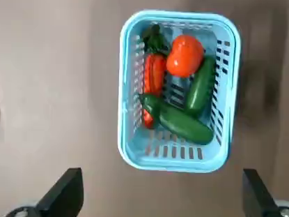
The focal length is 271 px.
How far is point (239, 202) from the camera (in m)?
0.656
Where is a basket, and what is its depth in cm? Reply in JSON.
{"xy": [177, 149], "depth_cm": 53.2}
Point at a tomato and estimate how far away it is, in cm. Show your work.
Position in the image: (184, 55)
Edge pixels: (178, 77), (192, 36)
Span in pixels = √((192 − 178)² + (77 − 36)²) = 43 px
Actual span ≈ 8.5 cm
Depth = focal length × actual span / span in pixels = 271 × 8.5 / 43 = 53.6 cm
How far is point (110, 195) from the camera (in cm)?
65.4
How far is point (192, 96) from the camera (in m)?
0.570
